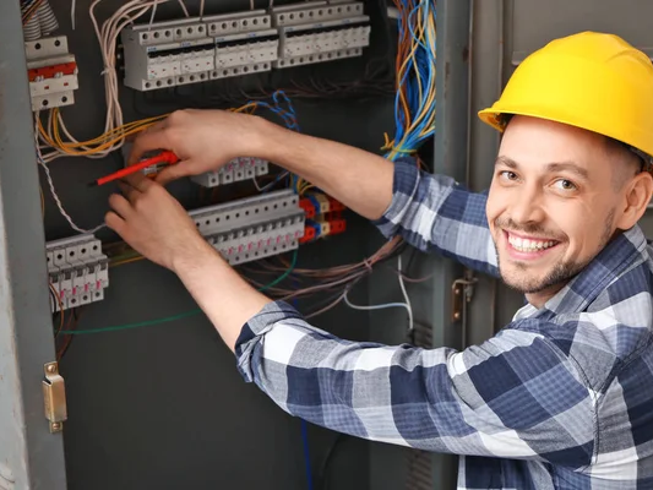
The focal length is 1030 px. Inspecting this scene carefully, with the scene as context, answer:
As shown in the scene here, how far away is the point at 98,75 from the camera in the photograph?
6.85 feet

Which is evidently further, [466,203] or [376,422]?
[466,203]

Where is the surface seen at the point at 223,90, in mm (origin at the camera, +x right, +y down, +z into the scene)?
(-229, -345, 2307)

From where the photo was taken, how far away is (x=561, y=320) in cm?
167

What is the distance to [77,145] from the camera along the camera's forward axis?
2043 mm

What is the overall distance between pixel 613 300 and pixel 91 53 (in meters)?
1.12

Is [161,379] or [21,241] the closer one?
[21,241]

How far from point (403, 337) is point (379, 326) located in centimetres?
11

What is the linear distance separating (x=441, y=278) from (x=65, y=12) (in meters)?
1.01

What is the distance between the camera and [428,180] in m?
2.24

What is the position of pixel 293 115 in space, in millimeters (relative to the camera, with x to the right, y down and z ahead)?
(-79, -308, 2464)

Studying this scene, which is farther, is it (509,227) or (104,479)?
(104,479)

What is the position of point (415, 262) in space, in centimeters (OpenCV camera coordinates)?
(22, 4, 258)

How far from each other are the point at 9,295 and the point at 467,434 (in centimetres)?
77

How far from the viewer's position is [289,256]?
100 inches

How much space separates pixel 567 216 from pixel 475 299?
2.33 ft

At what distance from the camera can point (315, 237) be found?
250 centimetres

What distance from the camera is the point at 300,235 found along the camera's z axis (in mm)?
2425

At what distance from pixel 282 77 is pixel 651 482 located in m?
1.26

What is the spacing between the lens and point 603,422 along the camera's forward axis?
1574 millimetres

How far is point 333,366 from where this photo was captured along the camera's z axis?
1727 mm
